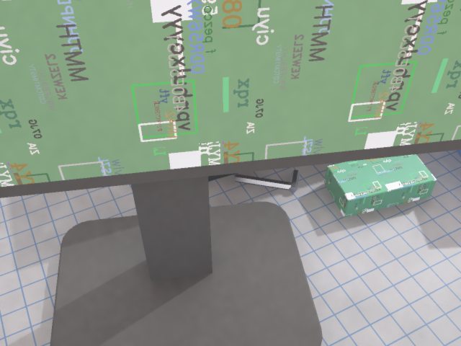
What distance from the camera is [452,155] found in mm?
574

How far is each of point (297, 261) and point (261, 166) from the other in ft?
0.475

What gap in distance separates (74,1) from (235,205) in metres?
0.296

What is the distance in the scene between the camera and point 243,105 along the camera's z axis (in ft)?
1.016

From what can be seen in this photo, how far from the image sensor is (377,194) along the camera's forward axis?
496mm

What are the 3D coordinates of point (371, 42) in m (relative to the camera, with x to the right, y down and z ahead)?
(0.081, -0.075, 0.291)

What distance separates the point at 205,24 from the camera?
0.877ft

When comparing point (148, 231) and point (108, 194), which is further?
point (108, 194)

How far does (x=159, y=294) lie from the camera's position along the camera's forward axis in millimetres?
436

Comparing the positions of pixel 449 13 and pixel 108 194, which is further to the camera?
pixel 108 194

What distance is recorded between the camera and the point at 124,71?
280 mm

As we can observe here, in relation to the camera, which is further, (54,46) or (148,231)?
(148,231)

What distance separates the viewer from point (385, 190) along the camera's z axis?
1.635ft

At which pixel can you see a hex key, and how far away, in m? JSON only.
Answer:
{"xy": [271, 182], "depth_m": 0.533}

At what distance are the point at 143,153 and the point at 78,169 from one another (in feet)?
0.143

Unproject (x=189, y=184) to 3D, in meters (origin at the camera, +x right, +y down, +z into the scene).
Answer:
(-0.030, 0.008, 0.366)

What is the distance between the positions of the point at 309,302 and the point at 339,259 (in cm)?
6.3

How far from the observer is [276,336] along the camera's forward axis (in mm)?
409
